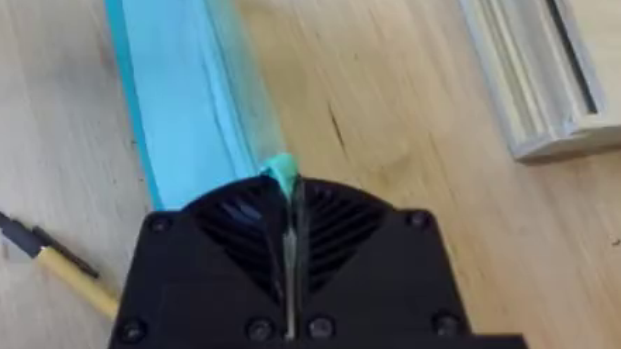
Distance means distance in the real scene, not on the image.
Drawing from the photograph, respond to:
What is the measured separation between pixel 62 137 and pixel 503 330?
11.89 inches

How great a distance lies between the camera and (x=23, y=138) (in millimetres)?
298

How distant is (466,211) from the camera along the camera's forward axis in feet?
1.183

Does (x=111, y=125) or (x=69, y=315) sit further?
(x=111, y=125)

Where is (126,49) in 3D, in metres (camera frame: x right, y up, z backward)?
(-0.113, 0.077, -0.309)

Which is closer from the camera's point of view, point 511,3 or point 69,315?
point 69,315

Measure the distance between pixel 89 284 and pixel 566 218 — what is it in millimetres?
321

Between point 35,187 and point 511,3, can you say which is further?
point 511,3

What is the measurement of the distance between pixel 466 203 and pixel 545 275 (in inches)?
2.81

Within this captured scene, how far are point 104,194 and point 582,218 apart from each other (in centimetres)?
32.9

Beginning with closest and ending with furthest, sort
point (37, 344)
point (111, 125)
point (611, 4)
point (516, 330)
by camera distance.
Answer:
point (37, 344) → point (111, 125) → point (516, 330) → point (611, 4)

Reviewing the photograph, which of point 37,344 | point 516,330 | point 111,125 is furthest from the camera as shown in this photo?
point 516,330

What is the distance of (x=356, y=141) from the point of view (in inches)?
13.95

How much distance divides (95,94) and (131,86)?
28 millimetres

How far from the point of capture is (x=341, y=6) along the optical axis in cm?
38.5

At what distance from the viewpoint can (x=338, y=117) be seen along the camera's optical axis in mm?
356

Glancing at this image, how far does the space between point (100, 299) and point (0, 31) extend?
0.597 ft

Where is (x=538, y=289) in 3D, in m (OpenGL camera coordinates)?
(0.153, -0.077, -0.357)

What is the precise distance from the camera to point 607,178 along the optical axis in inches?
15.81

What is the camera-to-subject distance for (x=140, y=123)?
0.303 m

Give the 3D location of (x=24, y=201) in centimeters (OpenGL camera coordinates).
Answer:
(-16.4, -1.6, -28.9)

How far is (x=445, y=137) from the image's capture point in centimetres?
37.4

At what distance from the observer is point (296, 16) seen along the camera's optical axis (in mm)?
372
